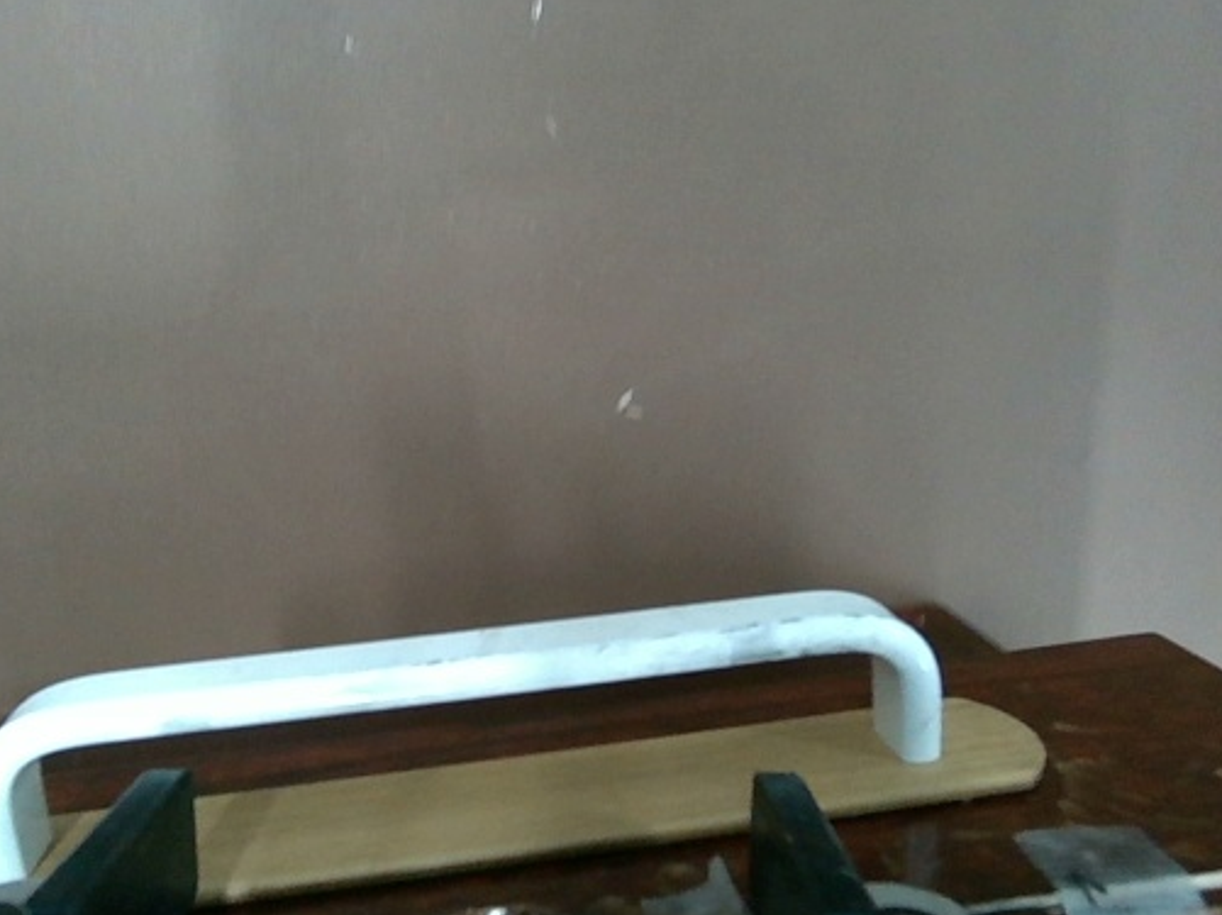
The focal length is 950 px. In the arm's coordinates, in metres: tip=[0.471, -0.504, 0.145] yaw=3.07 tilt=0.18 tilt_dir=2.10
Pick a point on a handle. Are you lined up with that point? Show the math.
Handle: at (452, 667)
Spot straight below the gripper: (472, 820)
Gap right in the picture ≈ -0.002 m
Gap up in the picture ≈ 0.029 m
Picture right, in the arm's axes = (cos(yaw), sin(yaw)) = (cos(3.07), sin(3.07)) = (-0.997, 0.072)
Picture up, in the arm's axes = (-sin(yaw), cos(yaw)) = (-0.072, -0.997)
Move = gap right × picture right + gap up × picture up = -0.002 × (-0.997, 0.072) + 0.029 × (-0.072, -0.997) = (0.000, -0.029) m
New position = tip + move = (0.471, -0.504) + (0.000, -0.029) = (0.471, -0.533) m
Distance to move = √(0.000² + (-0.029)²) = 0.029 m
Lined up (within 0.02 m)? 0.029 ≥ 0.02, so no
